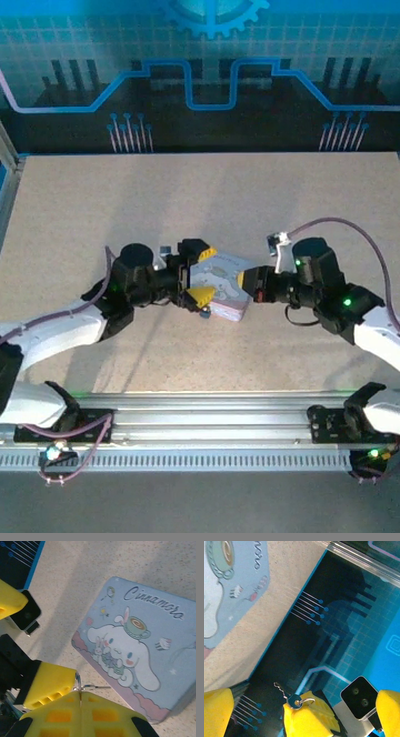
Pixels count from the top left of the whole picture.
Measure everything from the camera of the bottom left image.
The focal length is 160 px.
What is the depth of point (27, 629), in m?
0.214
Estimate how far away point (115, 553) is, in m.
0.364
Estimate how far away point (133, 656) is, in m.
0.189
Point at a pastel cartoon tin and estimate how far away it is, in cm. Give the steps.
Location: (151, 643)
Endpoints: (113, 688), (183, 597)
Span in pixels = √((183 − 113)² + (688 − 597)²) = 115 px
True span ≈ 12.7 cm
Distance = focal length × true span ÷ span in pixels = 160 × 12.7 ÷ 115 = 17.7 cm
